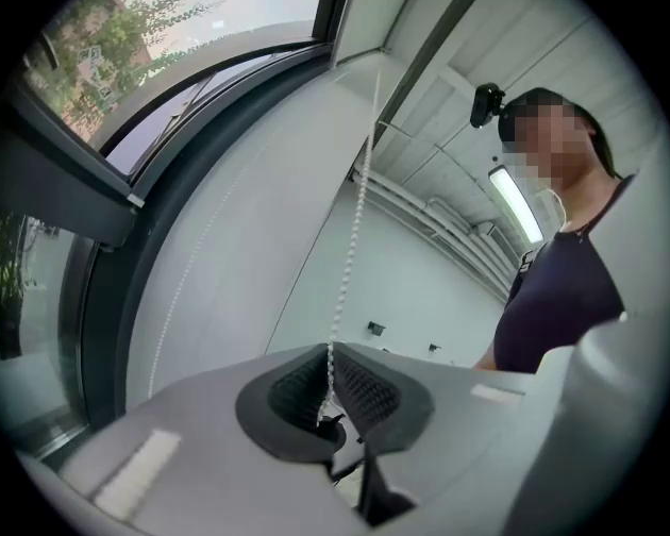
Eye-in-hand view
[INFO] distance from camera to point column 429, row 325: 213.8 centimeters
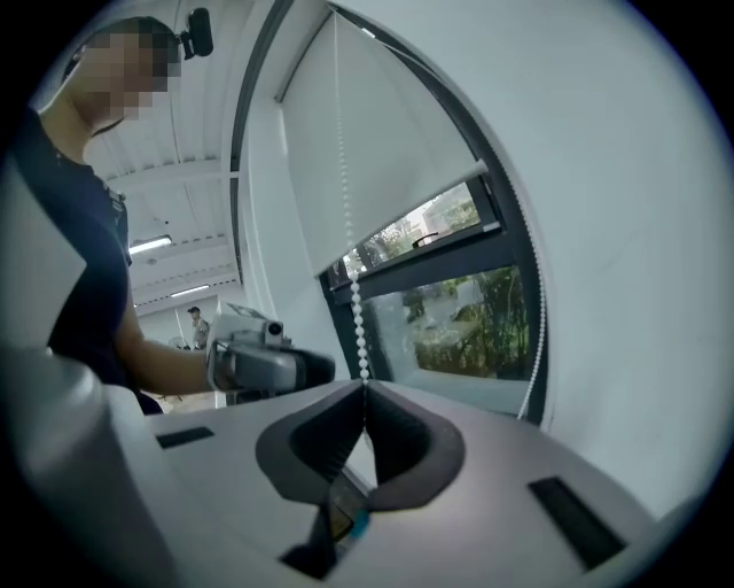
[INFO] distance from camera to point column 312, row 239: 74.3 centimeters
